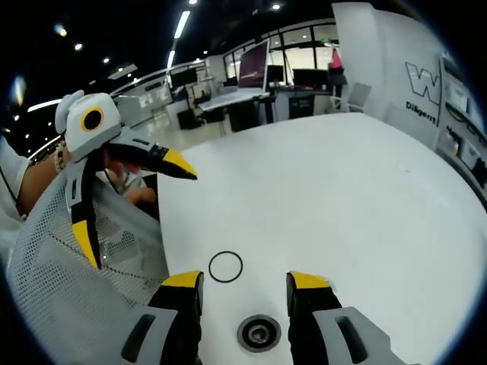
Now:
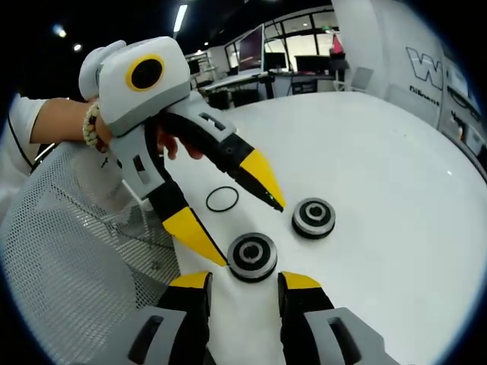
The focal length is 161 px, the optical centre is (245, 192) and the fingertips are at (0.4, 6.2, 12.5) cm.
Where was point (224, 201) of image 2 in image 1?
[228, 271]
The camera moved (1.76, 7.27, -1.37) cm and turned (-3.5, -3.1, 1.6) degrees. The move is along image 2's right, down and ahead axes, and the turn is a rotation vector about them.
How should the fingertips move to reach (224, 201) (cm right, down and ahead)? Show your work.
In image 1: (228, 271)
Lens distortion: too large to triangulate
Depth by eye ≈ 20.0 cm
Right of the camera = (x - centre x) × depth / focal length = (224 - 245) × 20.0 / 161 = -2.6 cm
Down from the camera = (y - centre y) × depth / focal length = (201 - 192) × 20.0 / 161 = 1.1 cm
From the fingertips = (right, down, depth) - fingertips = (-2.6, 1.1, 20.0) - (0.4, 6.2, 12.5) = (-3.0, -5.1, 7.5) cm
Between the fingers? no
